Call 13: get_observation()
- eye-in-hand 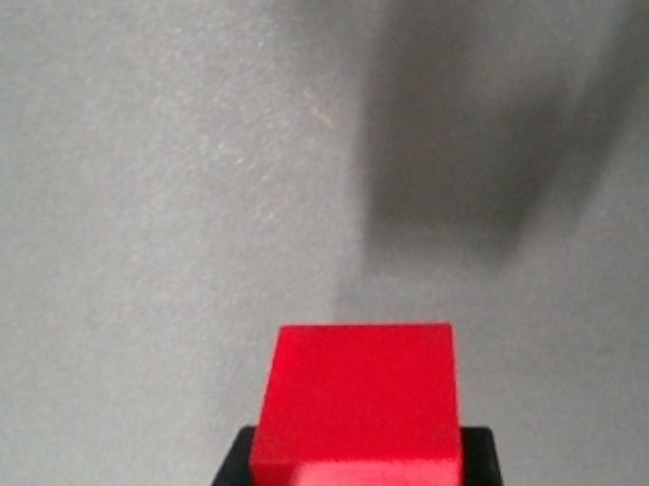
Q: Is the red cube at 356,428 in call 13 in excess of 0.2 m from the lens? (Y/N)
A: N
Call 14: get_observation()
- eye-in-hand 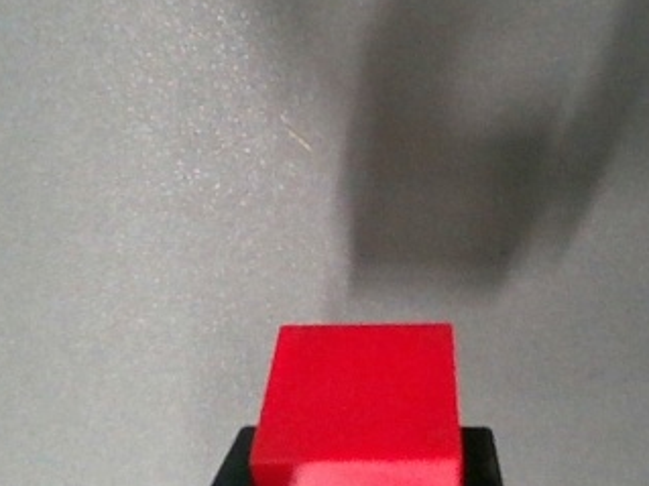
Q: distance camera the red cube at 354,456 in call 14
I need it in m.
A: ~0.127 m
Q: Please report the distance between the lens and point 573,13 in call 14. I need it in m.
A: ~0.147 m
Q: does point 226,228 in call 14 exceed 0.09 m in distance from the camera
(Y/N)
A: Y
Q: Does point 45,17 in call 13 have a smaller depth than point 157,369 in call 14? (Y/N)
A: Y
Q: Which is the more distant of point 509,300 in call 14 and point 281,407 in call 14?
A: Point 509,300 in call 14
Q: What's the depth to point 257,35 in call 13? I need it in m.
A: ~0.163 m
